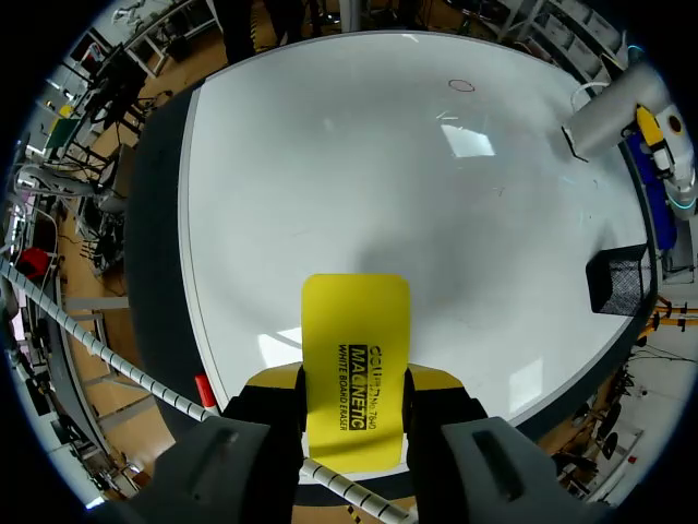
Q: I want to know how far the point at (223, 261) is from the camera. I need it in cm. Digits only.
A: 19.5
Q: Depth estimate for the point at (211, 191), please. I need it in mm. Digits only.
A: 200
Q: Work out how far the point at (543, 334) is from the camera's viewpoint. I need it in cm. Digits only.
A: 18.4
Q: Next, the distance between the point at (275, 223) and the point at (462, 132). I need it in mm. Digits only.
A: 218
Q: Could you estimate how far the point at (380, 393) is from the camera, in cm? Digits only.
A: 8.8
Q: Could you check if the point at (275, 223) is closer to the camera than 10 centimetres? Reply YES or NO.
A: NO
